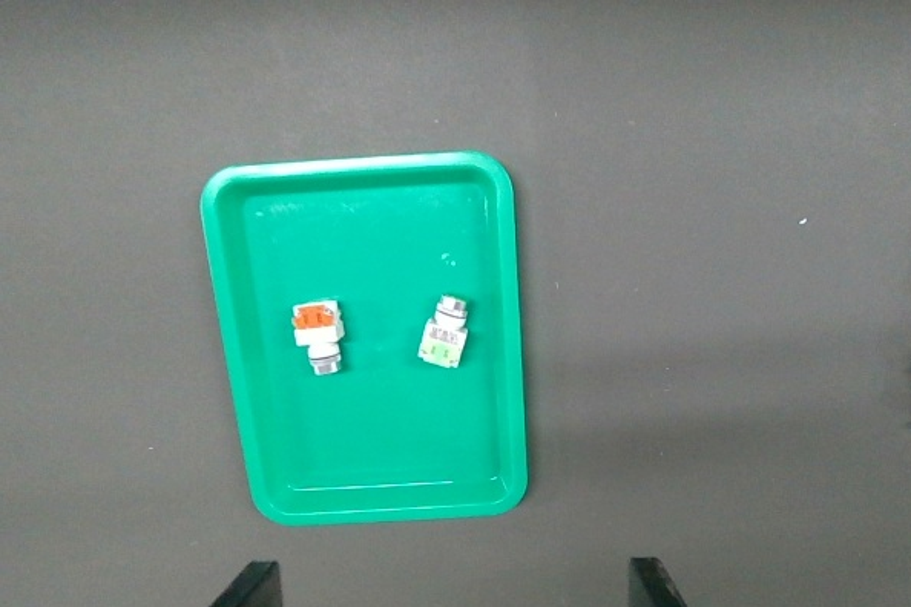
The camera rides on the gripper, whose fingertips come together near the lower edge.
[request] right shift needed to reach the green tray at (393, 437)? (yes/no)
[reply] no
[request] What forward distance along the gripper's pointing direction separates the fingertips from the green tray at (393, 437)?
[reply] 41.4 centimeters
